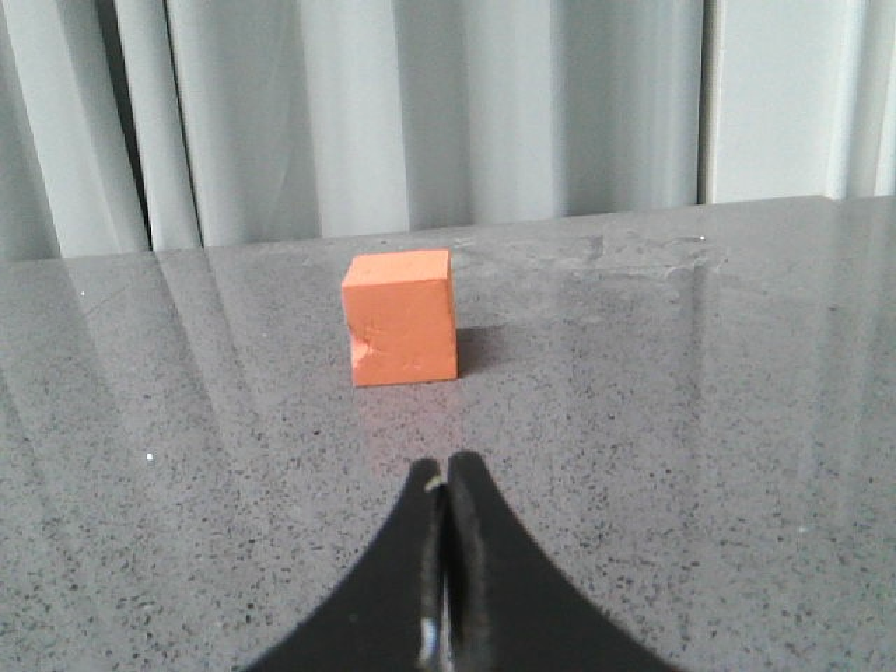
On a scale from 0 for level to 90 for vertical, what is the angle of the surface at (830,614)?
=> ~0°.
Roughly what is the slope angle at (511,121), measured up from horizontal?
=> ~88°.
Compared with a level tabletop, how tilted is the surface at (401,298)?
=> ~89°.
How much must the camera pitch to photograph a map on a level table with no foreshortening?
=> ~67°.
